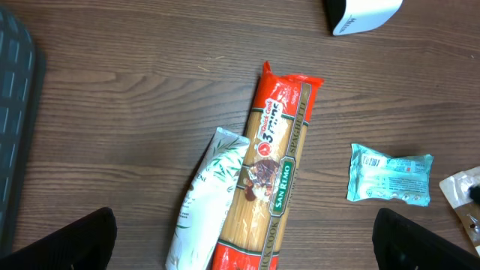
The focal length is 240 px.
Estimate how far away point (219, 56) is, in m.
0.350
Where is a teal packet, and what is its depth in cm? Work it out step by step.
Position in the image: (387, 177)
Edge pixels: (349, 172), (428, 178)
Span in the image = √((428 − 349)² + (178 − 172)²) = 79 px
Actual span ≈ 11.4 cm
Depth = focal length × actual span / span in the image = 240 × 11.4 / 79 = 34.6 cm
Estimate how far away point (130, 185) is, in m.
0.323
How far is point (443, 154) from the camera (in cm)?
39.8
